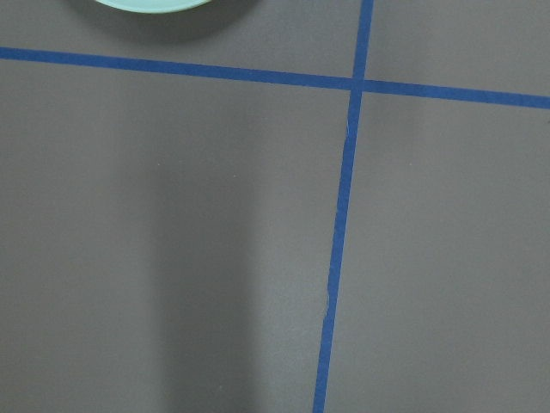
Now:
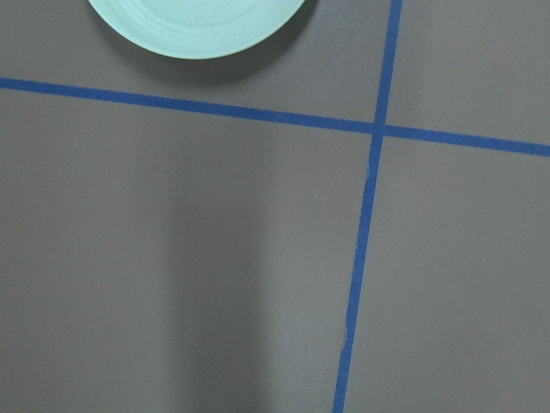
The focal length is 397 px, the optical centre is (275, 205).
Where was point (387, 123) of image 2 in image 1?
[366, 78]
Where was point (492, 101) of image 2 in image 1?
[478, 51]
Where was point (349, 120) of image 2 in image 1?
[326, 76]
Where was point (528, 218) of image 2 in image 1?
[517, 174]
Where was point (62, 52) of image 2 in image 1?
[16, 13]
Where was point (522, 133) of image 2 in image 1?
[509, 84]
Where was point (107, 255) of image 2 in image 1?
[77, 228]
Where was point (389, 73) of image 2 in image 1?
[368, 23]
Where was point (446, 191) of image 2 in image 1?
[430, 149]
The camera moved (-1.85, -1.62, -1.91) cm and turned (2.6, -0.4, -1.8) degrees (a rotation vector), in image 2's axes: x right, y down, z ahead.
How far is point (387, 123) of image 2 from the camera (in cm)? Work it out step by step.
Same point in image 1: (366, 78)
Lens distortion: small
Without the rotation = (366, 78) rotated by (-2.6, 0.4, 1.8) degrees = (371, 100)
Parallax in y = 100 - 123 = -23 px
Pixels from centre = 100 - 205 = -105 px
Depth = (focal length * move down - pixels from centre * move ahead) / parallax = (397 * (-1.62) - (-105) * (-1.91)) / (-23) = (-643.14 - 200.55) / (-23) = -843.69 / (-23) = 36.7 cm
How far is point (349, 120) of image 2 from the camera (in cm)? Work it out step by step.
Same point in image 1: (326, 76)
Lens distortion: small
Without the rotation = (326, 76) rotated by (-2.6, 0.4, 1.8) degrees = (332, 97)
Parallax in y = 97 - 120 = -23 px
Pixels from centre = 97 - 205 = -108 px
Depth = (focal length * move down - pixels from centre * move ahead) / parallax = (397 * (-1.62) - (-108) * (-1.91)) / (-23) = (-643.14 - 206.28) / (-23) = -849.42 / (-23) = 36.9 cm
